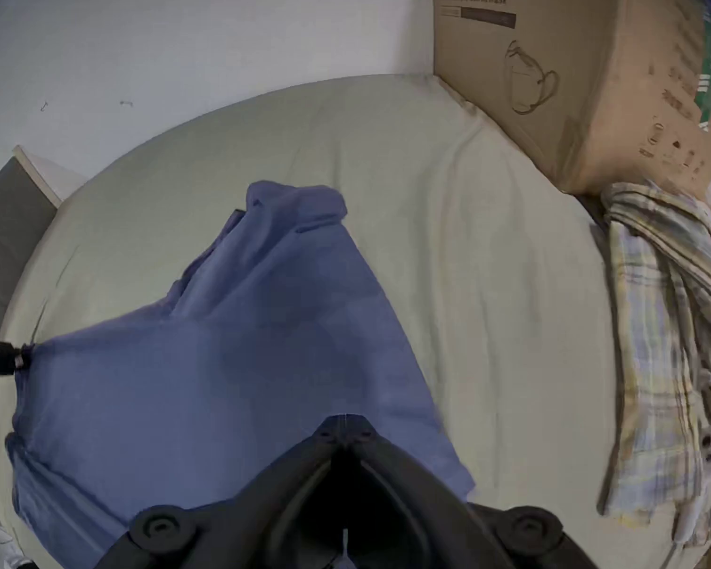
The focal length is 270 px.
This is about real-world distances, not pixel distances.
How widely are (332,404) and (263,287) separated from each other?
4.88 inches

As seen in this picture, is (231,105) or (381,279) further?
(231,105)

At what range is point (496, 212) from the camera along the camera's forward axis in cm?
26.0

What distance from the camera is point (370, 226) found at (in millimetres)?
258

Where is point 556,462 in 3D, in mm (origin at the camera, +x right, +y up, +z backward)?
(149, -124, -129)

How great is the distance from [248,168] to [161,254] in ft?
0.576

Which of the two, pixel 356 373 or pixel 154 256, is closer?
pixel 356 373

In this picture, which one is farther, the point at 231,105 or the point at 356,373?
the point at 231,105

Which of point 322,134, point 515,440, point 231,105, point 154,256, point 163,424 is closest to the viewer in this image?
point 515,440

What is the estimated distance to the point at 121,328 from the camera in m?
0.227

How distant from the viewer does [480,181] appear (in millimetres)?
291

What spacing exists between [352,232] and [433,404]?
16.9cm

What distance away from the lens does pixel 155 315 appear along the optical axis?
232mm

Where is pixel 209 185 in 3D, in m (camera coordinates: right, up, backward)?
(-0.215, 0.151, -0.345)

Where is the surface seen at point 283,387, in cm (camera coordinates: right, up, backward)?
(-5.4, -7.8, -18.8)

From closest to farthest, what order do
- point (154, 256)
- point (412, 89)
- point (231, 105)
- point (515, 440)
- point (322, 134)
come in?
point (515, 440) → point (154, 256) → point (322, 134) → point (412, 89) → point (231, 105)

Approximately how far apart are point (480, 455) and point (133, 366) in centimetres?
32.2

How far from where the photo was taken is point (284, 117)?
1.501ft

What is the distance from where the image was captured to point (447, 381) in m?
0.173

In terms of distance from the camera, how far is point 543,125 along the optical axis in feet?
0.941

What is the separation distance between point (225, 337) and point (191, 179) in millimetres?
314

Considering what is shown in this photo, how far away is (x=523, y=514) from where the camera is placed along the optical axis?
0.042 metres

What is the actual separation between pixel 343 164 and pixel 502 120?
1.043 ft
